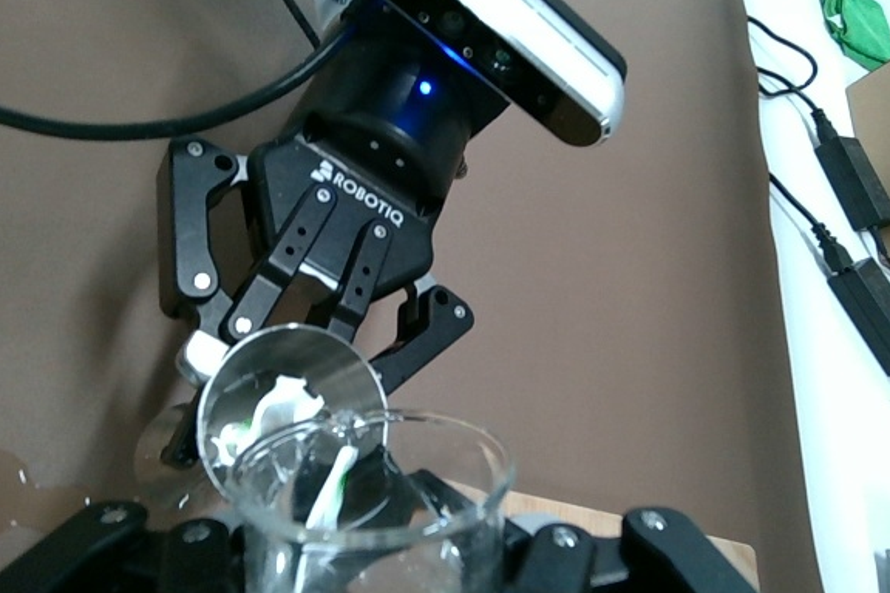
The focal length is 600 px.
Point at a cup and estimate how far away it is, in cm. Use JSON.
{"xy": [371, 515], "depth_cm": 12.8}
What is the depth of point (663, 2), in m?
0.628
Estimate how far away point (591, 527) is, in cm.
32.0
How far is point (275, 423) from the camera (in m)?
0.184
